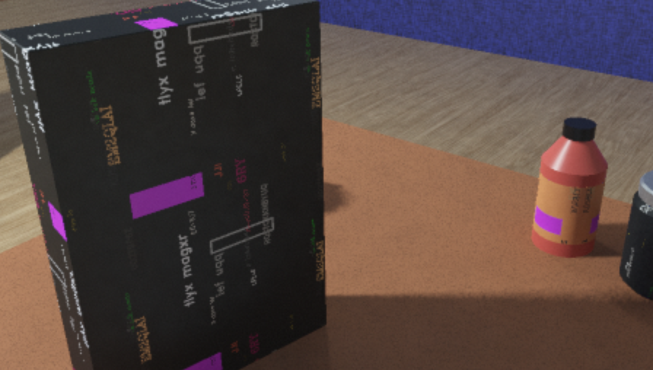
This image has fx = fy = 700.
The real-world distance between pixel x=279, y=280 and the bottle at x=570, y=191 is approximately 295 mm.
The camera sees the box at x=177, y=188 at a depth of 457 mm.
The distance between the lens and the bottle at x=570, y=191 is 650 mm.
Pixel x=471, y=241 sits 713 mm from the camera.
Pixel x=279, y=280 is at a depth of 544 mm.
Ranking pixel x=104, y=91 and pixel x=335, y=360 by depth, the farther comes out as pixel x=335, y=360.
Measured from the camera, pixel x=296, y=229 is 536 mm away.
